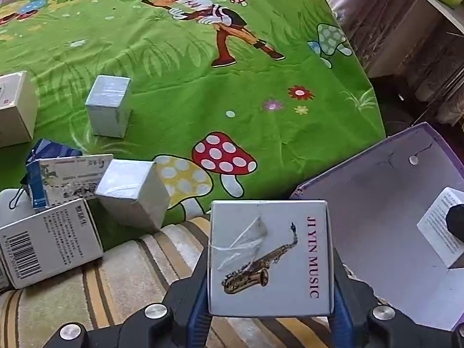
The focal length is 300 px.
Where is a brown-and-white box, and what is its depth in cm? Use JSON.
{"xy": [269, 249], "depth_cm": 9.5}
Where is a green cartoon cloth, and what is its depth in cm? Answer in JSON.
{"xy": [247, 102], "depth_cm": 33.6}
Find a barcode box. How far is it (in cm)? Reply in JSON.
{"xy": [56, 240], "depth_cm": 15.0}
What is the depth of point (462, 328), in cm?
6.3
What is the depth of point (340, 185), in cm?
45.4
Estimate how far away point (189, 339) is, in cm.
7.1
